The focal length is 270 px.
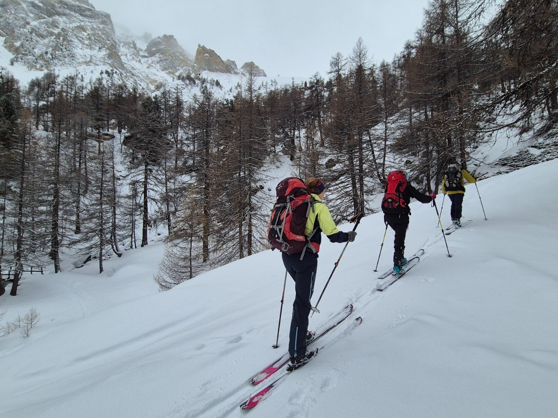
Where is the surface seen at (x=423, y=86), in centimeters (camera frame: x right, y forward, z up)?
(856, 1562, 726)

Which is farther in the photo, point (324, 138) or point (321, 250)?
point (324, 138)

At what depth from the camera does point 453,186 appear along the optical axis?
794cm

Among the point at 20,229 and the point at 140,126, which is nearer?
the point at 20,229

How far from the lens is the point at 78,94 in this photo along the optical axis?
55558 millimetres

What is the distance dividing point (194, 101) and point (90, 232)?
46.7 ft

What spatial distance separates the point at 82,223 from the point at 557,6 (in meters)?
31.0

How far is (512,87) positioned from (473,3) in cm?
200

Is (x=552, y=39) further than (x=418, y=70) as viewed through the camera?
No

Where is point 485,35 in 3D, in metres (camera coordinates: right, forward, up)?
(4.23, 5.39, 3.55)

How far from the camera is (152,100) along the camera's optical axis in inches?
1881

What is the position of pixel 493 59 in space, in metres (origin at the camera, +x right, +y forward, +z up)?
(4.99, 6.11, 3.48)

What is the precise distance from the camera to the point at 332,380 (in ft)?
9.37

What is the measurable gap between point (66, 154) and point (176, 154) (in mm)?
10642

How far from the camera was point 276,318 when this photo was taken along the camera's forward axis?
4697mm

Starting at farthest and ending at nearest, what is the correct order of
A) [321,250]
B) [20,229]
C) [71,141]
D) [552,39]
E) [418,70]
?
[71,141]
[20,229]
[418,70]
[321,250]
[552,39]

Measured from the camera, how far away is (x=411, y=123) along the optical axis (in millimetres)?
19056

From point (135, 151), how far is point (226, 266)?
76.2 feet

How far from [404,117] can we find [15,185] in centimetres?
3160

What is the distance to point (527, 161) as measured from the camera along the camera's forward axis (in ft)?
52.9

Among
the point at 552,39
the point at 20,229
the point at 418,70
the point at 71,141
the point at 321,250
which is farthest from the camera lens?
the point at 71,141

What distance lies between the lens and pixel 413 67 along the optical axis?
1669 centimetres

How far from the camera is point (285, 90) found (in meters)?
53.1
